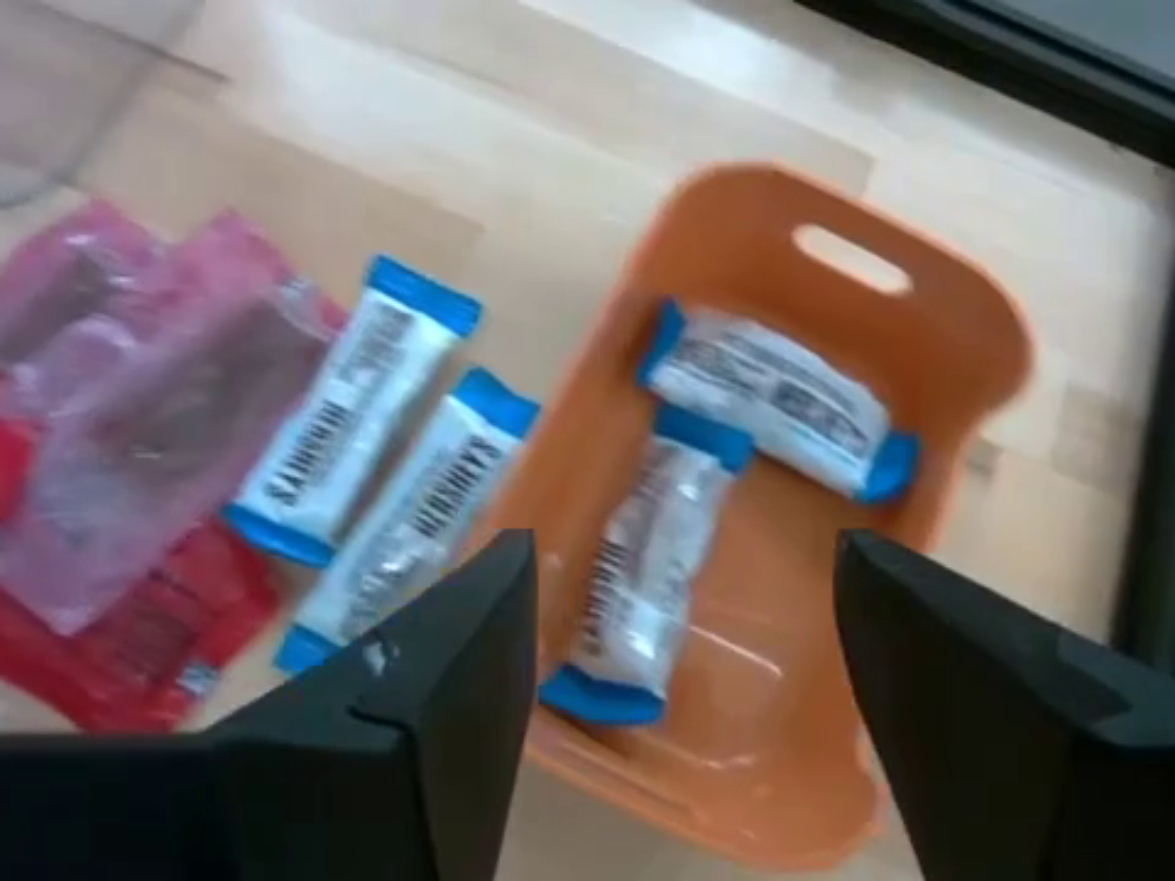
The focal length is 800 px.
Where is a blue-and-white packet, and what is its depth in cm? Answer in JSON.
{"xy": [410, 321], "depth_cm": 23.0}
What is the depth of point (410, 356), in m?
0.227
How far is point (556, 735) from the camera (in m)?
0.185
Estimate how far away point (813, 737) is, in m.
0.206
